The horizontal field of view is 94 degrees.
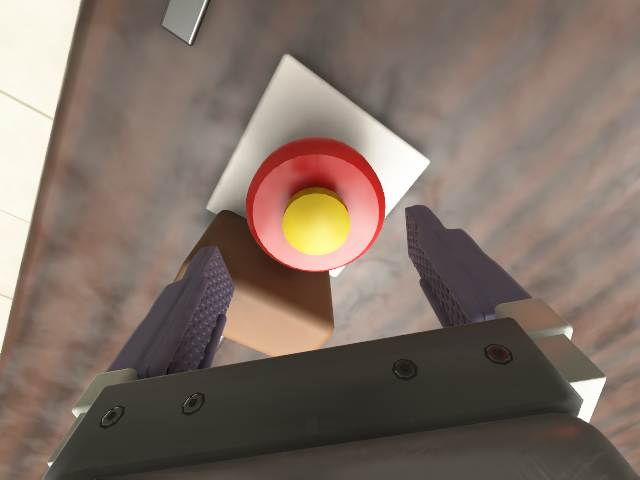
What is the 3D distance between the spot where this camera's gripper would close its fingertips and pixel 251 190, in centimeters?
4.7

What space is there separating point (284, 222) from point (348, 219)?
3.3cm

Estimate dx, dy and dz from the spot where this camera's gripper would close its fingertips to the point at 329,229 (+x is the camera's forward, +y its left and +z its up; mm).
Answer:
(-1, -8, 11)

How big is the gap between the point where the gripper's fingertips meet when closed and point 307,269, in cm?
3.0

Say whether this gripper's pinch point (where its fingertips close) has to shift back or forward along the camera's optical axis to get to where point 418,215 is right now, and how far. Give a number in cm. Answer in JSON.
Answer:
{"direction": "back", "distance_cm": 2.0}

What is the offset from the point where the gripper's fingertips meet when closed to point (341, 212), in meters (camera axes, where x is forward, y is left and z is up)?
(-0.003, -0.014, 0.019)

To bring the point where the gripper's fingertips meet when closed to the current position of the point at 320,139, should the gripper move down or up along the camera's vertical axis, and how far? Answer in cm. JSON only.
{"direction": "up", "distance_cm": 5.8}

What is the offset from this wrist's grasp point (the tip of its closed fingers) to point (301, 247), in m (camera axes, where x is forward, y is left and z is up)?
(0.005, 0.007, 0.001)

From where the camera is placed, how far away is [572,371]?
6.1cm

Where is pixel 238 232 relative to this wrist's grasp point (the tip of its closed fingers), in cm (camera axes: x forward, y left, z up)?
(5.1, 5.3, 1.0)

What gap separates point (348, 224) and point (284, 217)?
3.3cm

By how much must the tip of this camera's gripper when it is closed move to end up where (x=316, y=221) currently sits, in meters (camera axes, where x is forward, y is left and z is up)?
(-0.003, -0.001, 0.015)

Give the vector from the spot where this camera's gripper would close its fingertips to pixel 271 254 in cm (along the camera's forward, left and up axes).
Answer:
(2.2, 2.6, -0.3)

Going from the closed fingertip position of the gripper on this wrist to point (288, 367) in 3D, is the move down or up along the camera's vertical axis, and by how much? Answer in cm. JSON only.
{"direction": "down", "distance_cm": 2.2}

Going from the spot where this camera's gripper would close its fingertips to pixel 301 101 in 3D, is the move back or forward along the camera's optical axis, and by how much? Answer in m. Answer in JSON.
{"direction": "forward", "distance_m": 0.035}

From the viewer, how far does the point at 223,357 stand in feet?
1.041

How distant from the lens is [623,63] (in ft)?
0.643

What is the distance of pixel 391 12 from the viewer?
180mm

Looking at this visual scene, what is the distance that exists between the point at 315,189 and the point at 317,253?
1.37 inches

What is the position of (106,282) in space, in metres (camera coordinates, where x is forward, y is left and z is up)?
(0.267, 0.193, -0.038)
